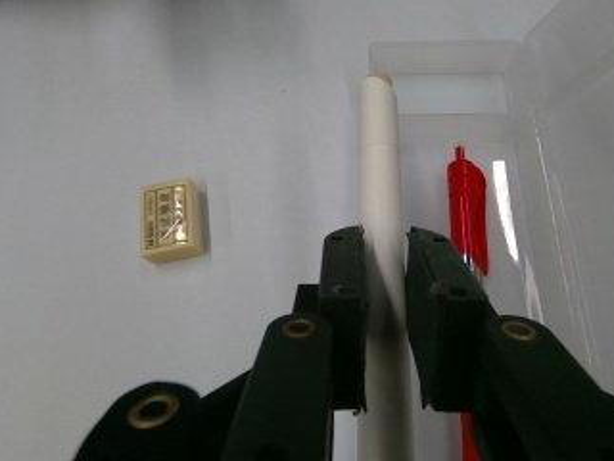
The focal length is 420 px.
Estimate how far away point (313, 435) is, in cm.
4.7
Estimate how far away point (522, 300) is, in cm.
16.9
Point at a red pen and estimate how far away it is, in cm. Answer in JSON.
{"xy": [467, 177], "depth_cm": 17.9}
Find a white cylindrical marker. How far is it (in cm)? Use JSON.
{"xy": [384, 423], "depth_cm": 8.2}
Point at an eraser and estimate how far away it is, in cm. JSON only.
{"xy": [169, 198], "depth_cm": 17.8}
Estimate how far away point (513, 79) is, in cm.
21.0
